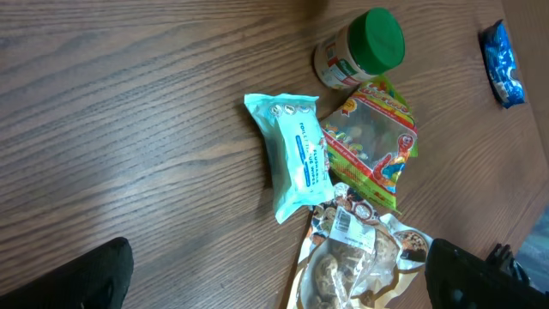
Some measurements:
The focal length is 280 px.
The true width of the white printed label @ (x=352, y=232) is 3 centimetres.
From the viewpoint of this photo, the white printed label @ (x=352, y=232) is 30 centimetres away.
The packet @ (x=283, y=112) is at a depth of 26 centimetres.
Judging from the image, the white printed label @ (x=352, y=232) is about 5 centimetres long.
